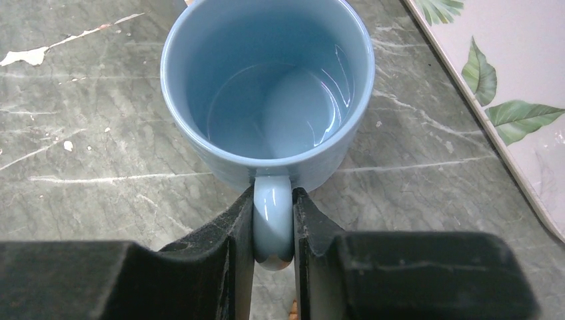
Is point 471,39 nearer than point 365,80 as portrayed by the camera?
No

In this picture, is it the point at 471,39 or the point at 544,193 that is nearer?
the point at 544,193

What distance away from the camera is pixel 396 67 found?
226mm

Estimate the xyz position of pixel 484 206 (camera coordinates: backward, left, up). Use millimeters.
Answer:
(-203, -140, -34)

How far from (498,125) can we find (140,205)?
26.4 centimetres

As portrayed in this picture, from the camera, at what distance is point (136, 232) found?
0.635 feet

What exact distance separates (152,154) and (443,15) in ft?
0.820

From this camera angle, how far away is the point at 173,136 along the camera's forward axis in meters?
0.209

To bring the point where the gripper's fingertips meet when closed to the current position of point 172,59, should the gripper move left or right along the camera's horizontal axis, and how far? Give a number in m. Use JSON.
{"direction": "left", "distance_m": 0.043}

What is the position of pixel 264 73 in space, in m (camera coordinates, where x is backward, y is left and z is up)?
(-0.180, 0.014, 0.053)

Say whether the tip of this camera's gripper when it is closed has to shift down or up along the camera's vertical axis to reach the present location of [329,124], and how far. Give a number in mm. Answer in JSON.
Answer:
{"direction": "up", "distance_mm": 40}

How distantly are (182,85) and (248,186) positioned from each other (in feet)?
0.184

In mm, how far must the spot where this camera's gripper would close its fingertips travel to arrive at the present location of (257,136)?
45

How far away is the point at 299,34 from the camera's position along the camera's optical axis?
156 mm

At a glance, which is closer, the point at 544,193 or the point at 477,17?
the point at 544,193

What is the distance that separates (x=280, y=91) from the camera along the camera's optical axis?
0.181 metres

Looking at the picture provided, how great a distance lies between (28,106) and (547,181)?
0.381 meters

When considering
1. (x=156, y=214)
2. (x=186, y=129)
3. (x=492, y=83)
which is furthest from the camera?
(x=492, y=83)

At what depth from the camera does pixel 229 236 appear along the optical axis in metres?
0.085

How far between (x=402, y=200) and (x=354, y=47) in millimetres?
117

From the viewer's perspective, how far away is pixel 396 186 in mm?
205

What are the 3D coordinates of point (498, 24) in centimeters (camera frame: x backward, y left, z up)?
(-22.8, -16.8, 10.7)

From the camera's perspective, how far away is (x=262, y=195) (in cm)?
11.8

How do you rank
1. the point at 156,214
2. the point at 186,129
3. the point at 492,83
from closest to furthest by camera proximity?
the point at 186,129 < the point at 156,214 < the point at 492,83

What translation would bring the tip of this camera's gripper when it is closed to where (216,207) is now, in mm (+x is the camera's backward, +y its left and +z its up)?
(-50, 43, -15)

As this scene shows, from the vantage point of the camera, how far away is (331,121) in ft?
0.581

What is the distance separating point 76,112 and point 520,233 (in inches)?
13.01
